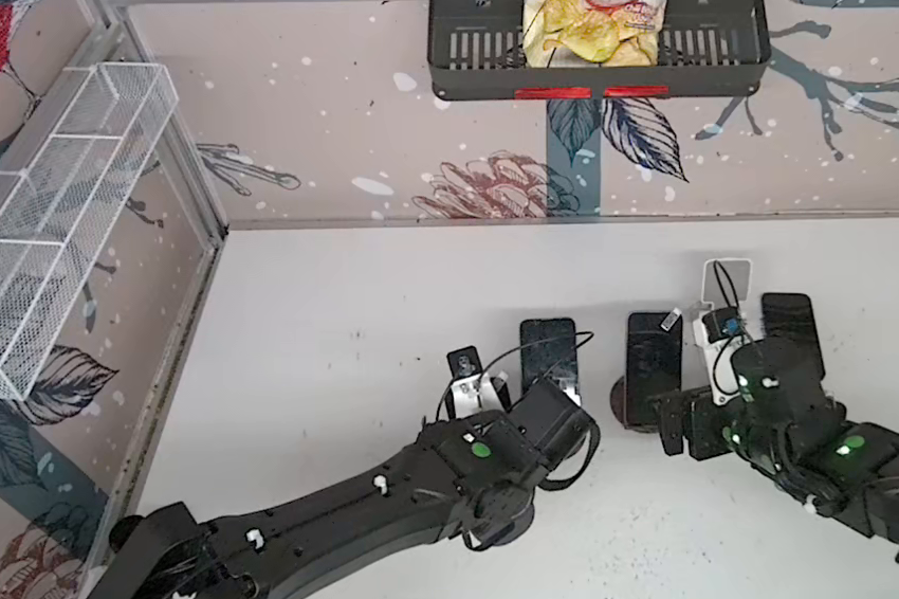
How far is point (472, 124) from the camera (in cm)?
115.2
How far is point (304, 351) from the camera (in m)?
1.082
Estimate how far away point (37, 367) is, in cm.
68.7
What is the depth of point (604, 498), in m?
0.933
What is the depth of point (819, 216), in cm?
126.9
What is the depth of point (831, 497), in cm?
60.6
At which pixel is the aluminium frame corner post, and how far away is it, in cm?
(181, 142), 114.4 cm
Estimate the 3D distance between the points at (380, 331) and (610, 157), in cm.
44.1
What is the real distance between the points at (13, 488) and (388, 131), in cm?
65.6
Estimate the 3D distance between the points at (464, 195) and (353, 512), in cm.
79.1
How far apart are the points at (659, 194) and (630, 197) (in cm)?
4.6
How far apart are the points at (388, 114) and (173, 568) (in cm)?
79.2
